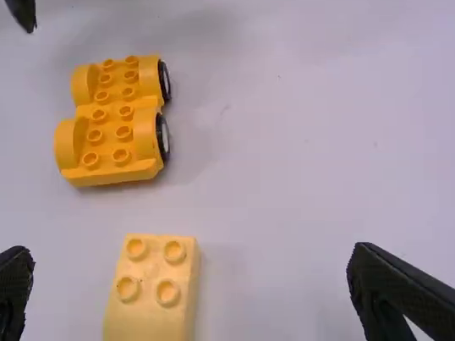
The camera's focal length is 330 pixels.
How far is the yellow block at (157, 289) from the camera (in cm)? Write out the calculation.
Actual size: about 3.6 cm
Edges: (113, 285), (197, 293)
Size in pixels = sqrt((197 - 113)^2 + (293 - 285)^2) = 84 px
Depth = focal length * actual size / size in pixels = 330 * 3.6 / 84 = 14.1 cm
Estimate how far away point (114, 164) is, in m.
0.174
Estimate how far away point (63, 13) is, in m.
0.336
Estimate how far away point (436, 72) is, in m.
0.211
